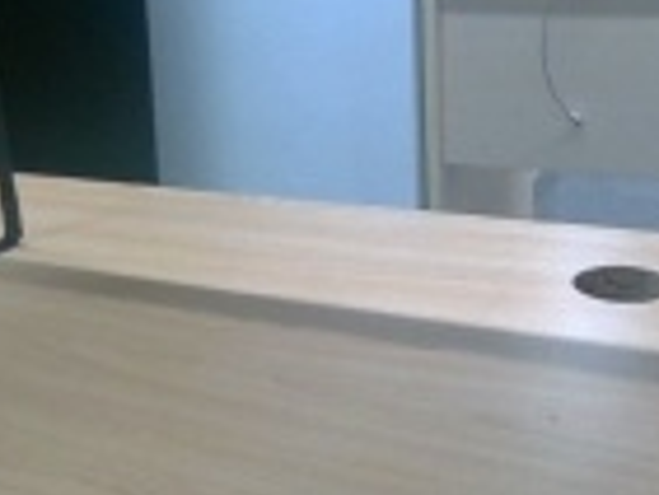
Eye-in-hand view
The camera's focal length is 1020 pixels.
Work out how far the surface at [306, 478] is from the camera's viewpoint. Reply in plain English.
Approximately 13.5 inches.
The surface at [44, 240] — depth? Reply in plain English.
That's 24.0 inches.
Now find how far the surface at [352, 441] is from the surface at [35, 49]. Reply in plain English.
About 60.2 inches, straight-line.
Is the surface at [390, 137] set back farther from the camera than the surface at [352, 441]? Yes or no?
Yes
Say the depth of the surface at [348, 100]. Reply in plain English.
Looks like 71.8 inches.
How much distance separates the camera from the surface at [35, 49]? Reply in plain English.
About 68.8 inches from the camera.
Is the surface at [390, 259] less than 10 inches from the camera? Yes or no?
No
